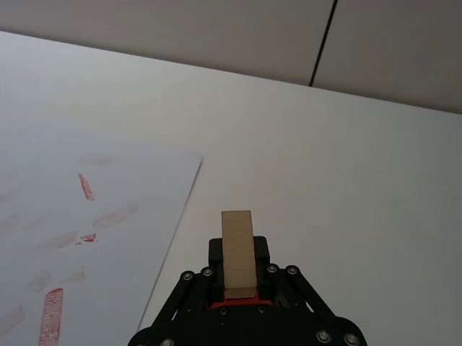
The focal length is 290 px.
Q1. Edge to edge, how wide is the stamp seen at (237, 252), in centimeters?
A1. Approximately 1.8 cm.

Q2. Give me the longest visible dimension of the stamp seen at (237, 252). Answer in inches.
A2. Around 1.9 in long.

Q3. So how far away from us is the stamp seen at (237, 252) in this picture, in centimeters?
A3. Estimated at 15.9 cm.

